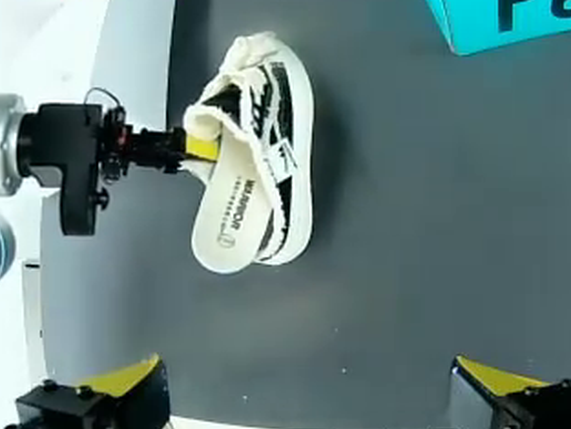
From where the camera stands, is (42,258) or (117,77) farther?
(42,258)

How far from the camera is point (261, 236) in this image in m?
0.337

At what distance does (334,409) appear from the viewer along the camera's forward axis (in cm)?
34.3

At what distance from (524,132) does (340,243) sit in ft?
0.683

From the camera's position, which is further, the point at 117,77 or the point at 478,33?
the point at 117,77

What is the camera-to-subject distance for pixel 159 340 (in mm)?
467

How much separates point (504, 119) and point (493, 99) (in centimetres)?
2.3

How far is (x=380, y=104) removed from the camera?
0.372 meters

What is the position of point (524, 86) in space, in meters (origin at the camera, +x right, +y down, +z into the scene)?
(0.225, -0.126, 0.302)

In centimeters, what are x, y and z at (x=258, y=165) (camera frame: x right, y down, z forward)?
(-2.3, -4.1, 32.2)

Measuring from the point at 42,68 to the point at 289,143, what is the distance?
70.0 cm

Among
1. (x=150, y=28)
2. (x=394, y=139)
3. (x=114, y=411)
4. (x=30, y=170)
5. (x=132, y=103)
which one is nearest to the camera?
(x=114, y=411)

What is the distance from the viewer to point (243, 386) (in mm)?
397

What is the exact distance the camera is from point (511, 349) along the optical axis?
0.904ft

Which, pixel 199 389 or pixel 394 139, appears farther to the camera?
pixel 199 389

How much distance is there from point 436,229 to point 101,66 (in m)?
0.434

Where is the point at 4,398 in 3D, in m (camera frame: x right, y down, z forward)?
(-0.882, 0.547, 0.848)

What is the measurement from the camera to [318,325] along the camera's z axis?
1.203 feet

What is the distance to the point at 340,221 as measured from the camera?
37.3cm

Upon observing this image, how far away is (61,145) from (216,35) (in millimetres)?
314

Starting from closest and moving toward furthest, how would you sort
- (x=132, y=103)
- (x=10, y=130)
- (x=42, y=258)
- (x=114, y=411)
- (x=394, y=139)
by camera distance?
1. (x=114, y=411)
2. (x=10, y=130)
3. (x=394, y=139)
4. (x=132, y=103)
5. (x=42, y=258)

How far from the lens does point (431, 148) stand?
1.115 feet

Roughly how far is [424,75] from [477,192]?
13.2 cm
